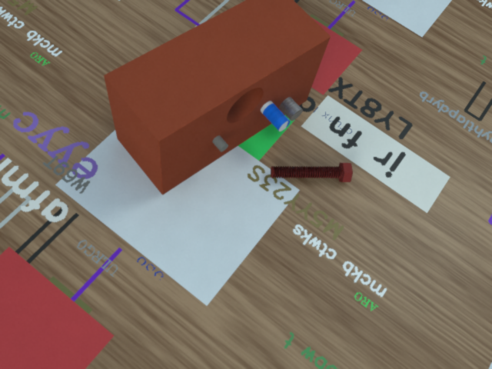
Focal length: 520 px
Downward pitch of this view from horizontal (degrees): 63°
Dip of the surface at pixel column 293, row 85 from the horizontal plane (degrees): 90°
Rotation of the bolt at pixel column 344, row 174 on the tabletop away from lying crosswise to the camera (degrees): 3°
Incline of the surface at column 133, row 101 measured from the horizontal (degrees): 1°
